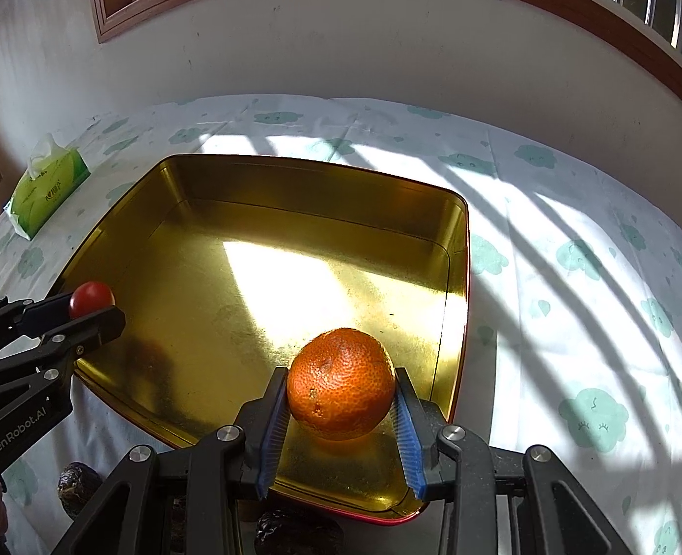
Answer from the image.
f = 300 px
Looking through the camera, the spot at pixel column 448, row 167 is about 11.0 in away.
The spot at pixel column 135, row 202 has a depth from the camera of 7.5 in.
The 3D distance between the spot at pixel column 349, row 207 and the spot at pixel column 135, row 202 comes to 6.6 in.
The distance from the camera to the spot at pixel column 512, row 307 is 7.0 in.
